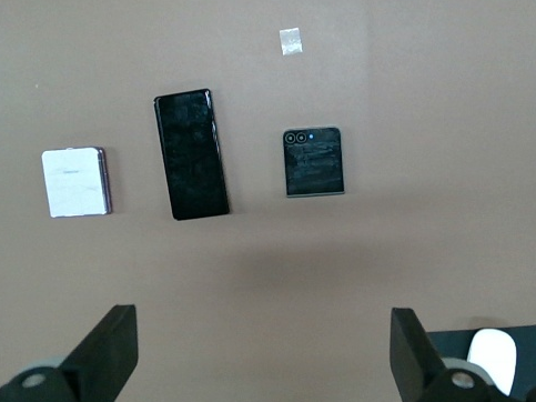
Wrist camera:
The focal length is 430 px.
(1) depth of the small black phone seen at <183, 113>
A) 2117 mm B) 1062 mm C) 532 mm
Solution: C) 532 mm
(2) how much do we shift the wrist sideways to center the fingers on the small black phone seen at <183, 113>
A) 124 mm to the left B) 124 mm to the right
Solution: A) 124 mm to the left
